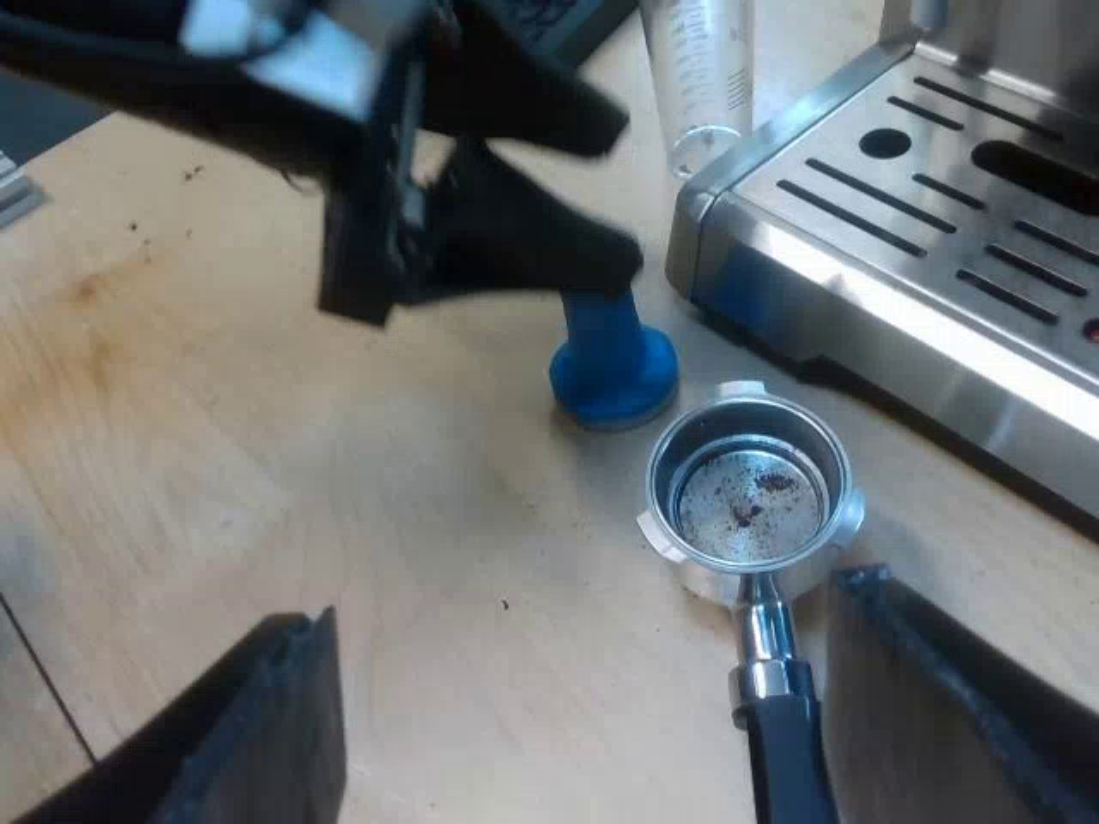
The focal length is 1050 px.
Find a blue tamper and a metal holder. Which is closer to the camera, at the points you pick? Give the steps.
Blue tamper: at (610, 369), depth ≈ 39.8 cm
Metal holder: at (751, 498), depth ≈ 32.5 cm
Compare the depths: 32.5 < 39.8
Closer to the camera: metal holder
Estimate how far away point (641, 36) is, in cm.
58.1
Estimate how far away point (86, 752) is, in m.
0.361
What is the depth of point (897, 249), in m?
0.364
